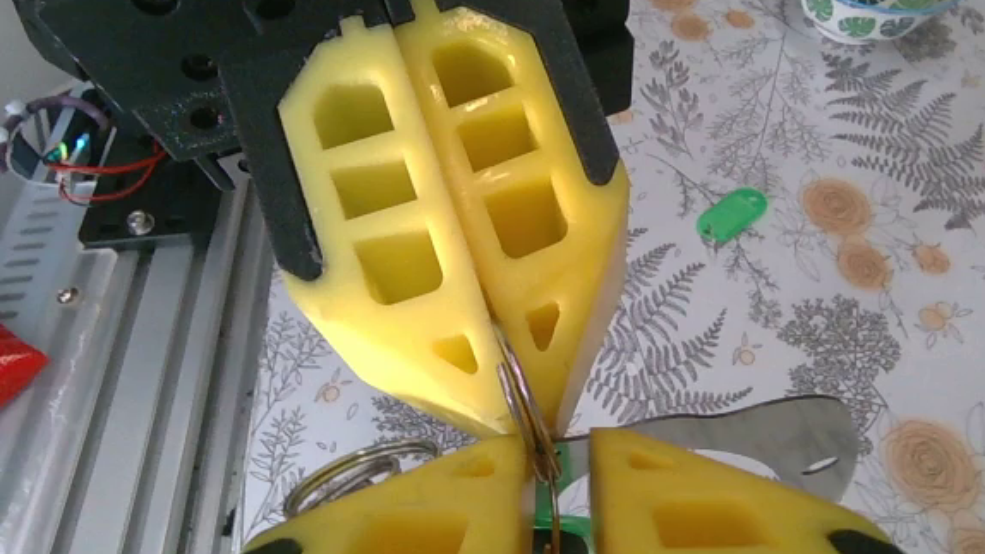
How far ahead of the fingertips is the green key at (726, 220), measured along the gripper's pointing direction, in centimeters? 27.1 centimeters
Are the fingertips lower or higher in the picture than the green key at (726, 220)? lower
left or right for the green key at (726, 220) right
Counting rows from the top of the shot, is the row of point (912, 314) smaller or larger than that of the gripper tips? smaller
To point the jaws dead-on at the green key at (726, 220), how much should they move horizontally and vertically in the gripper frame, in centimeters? right: 9.9 centimeters and down: 9.6 centimeters
